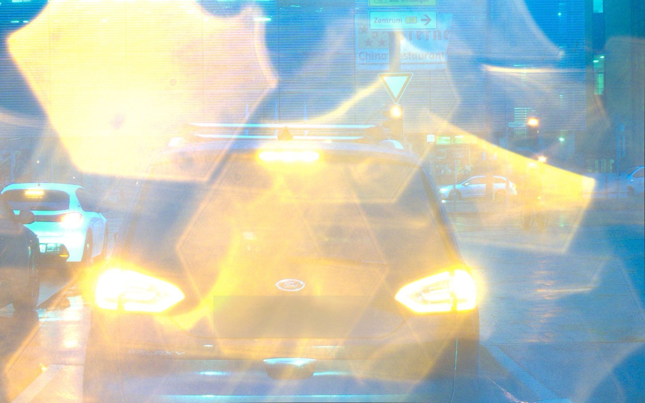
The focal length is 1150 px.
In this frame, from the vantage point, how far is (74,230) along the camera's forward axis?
17861 mm

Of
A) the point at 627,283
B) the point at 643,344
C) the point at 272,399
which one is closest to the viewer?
the point at 272,399

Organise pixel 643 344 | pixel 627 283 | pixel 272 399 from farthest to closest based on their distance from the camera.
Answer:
pixel 627 283
pixel 643 344
pixel 272 399

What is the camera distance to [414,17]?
27038 millimetres

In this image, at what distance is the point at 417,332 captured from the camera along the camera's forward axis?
15.5 ft

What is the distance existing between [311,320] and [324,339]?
108mm

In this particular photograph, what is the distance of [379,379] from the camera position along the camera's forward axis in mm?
4677

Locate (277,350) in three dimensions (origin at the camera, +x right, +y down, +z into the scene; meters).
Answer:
(-0.18, 0.62, 4.70)

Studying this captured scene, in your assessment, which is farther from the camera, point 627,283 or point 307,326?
point 627,283

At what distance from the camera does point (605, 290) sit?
14.4 metres

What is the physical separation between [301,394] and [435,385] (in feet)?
1.85

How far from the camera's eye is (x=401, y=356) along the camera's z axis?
471 cm

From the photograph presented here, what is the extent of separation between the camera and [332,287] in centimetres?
470

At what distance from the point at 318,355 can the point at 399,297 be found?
0.41 metres

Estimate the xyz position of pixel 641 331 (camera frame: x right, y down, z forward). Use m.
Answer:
(3.07, 1.27, 10.98)

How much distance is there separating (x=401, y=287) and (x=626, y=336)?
6.55 m

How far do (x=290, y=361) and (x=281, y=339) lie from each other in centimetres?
10

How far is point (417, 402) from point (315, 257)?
0.73 meters

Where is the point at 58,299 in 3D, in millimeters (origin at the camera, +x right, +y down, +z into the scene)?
(-4044, 1569, 17802)

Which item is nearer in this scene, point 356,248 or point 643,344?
point 356,248

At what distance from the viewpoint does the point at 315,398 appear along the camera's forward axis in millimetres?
4680

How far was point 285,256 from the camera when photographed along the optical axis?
4709mm
